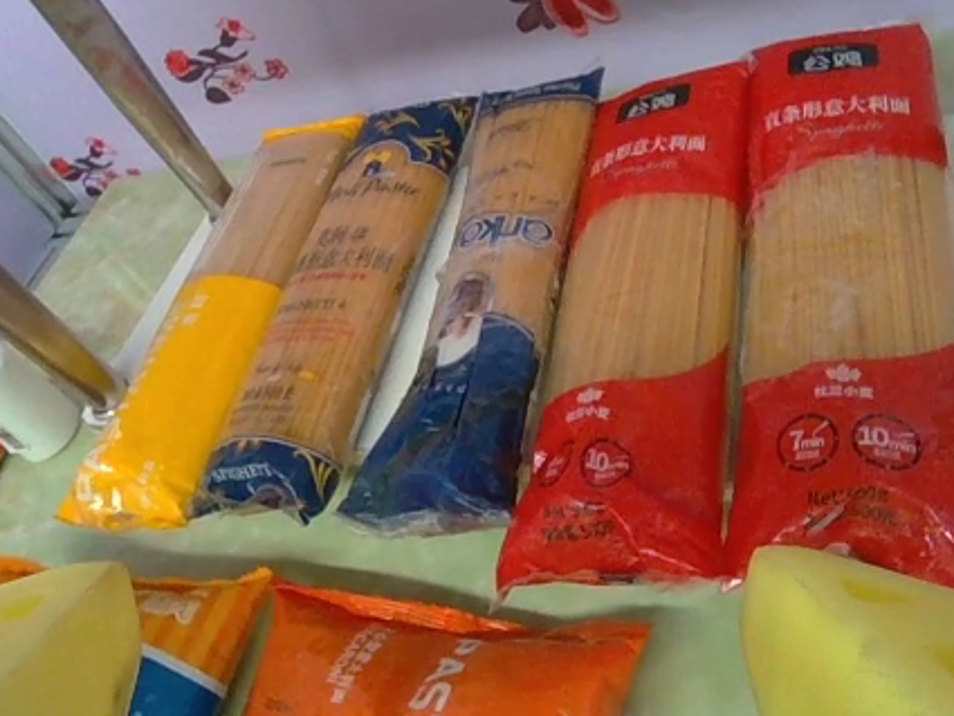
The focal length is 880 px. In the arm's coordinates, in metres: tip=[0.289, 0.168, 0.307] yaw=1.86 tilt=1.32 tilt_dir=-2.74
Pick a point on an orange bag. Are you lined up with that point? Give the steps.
Orange bag: at (380, 692)
Going straight down, the gripper lands: below the image
Offset right in the image ≈ -0.132 m
Offset up in the image ≈ 0.102 m
Image right, in the arm's axes = (cos(yaw), sin(yaw)) = (cos(1.86), sin(1.86)) = (-0.285, 0.958)
Image up, in the arm's axes = (-sin(yaw), cos(yaw)) = (-0.958, -0.285)
Move = offset right * image right + offset up * image up = -0.132 * (-0.285, 0.958) + 0.102 * (-0.958, -0.285) = (-0.060, -0.156) m
Goal = tip + move = (0.289, 0.168) + (-0.060, -0.156) = (0.229, 0.012) m
Length of the move = sqrt((-0.060)^2 + (-0.156)^2) = 0.167 m
Lined up (within 0.02 m)? 0.167 >= 0.02, so no
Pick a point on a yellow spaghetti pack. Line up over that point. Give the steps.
Yellow spaghetti pack: at (140, 476)
Going straight down, the gripper lands: below the image
Offset right in the image ≈ -0.245 m
Offset up in the image ≈ 0.210 m
Image right, in the arm's axes = (cos(yaw), sin(yaw)) = (cos(1.86), sin(1.86)) = (-0.285, 0.958)
Image up, in the arm's axes = (-sin(yaw), cos(yaw)) = (-0.958, -0.285)
Move = offset right * image right + offset up * image up = -0.245 * (-0.285, 0.958) + 0.210 * (-0.958, -0.285) = (-0.131, -0.295) m
Goal = tip + move = (0.289, 0.168) + (-0.131, -0.295) = (0.158, -0.127) m
Length of the move = sqrt((-0.131)^2 + (-0.295)^2) = 0.323 m
Lined up before moving (within 0.02 m)? 0.323 >= 0.02, so no
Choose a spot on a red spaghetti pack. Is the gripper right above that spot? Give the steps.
Red spaghetti pack: at (863, 461)
Going straight down, the gripper lands: below the image
Offset right in the image ≈ 0.064 m
Offset up in the image ≈ 0.119 m
Image right, in the arm's axes = (cos(yaw), sin(yaw)) = (cos(1.86), sin(1.86)) = (-0.285, 0.958)
Image up, in the arm's axes = (-sin(yaw), cos(yaw)) = (-0.958, -0.285)
Move = offset right * image right + offset up * image up = 0.064 * (-0.285, 0.958) + 0.119 * (-0.958, -0.285) = (-0.132, 0.027) m
Goal = tip + move = (0.289, 0.168) + (-0.132, 0.027) = (0.157, 0.195) m
Length of the move = sqrt((-0.132)^2 + 0.027^2) = 0.135 m
Lined up (within 0.02 m)? 0.135 >= 0.02, so no
